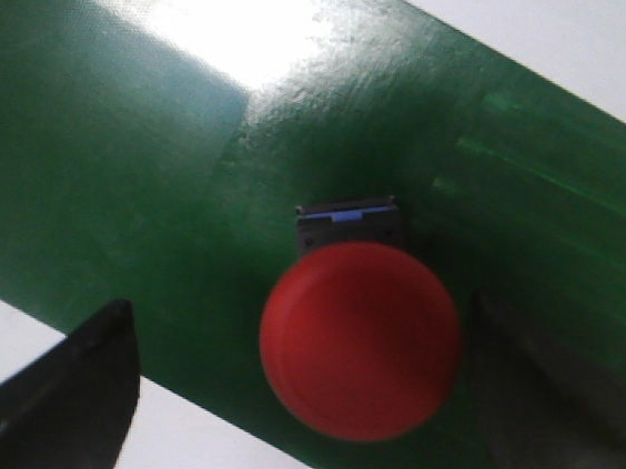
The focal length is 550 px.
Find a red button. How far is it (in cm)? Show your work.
Position in the image: (361, 340)
Edges: (260, 341), (461, 341)
Span in the image = 461 - 260 = 201 px
True span ≈ 4.0 cm
Distance = focal length · true span / span in the image = 550 · 4.0 / 201 = 10.9 cm
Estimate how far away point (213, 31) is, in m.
0.169
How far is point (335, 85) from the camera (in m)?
0.169
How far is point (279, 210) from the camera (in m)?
0.175
